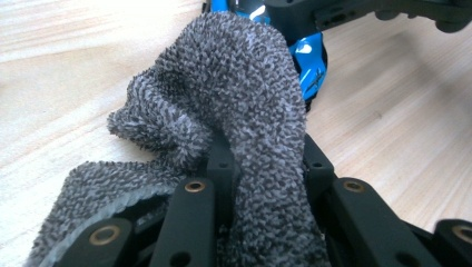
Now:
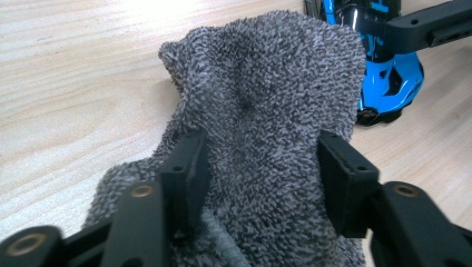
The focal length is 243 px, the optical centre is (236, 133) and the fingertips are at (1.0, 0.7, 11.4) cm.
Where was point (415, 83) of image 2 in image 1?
[316, 74]
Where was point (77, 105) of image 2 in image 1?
out of view
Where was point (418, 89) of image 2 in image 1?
[321, 80]
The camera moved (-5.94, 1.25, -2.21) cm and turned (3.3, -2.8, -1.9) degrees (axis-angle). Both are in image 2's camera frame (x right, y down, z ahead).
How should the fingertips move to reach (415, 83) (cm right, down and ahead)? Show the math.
In image 1: (316, 74)
Lens distortion: small
Without the rotation = (316, 74) rotated by (-3.3, 2.8, 1.9) degrees = (330, 91)
Disparity in x = 330 - 415 = -85 px
Pixels from centre = 330 - 236 = 94 px
Depth = (focal length × move right - pixels from centre × move ahead) / disparity = (243 × (-5.94) - 94 × (-2.21)) / (-85) = (-1443.42 - (-207.74)) / (-85) = -1235.68 / (-85) = 14.5 cm
Right of the camera ≈ 10.9 cm
Down from the camera ≈ -3.0 cm
From the fingertips = (right, down, depth) - fingertips = (10.9, -3.0, 14.5) - (1.0, 0.7, 11.4) = (9.9, -3.7, 3.1) cm
Between the fingers? no
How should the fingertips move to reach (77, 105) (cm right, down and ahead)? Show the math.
In image 1: out of view, so can't triangulate
Estimated depth ≈ 11.6 cm
Right of the camera = (x - centre x) × depth / focal length = (77 - 236) × 11.6 / 243 = -7.6 cm
Down from the camera = (y - centre y) × depth / focal length = (105 - 133) × 11.6 / 243 = -1.3 cm
From the fingertips = (right, down, depth) - fingertips = (-7.6, -1.3, 11.6) - (1.0, 0.7, 11.4) = (-8.6, -2.0, 0.2) cm
Between the fingers? no
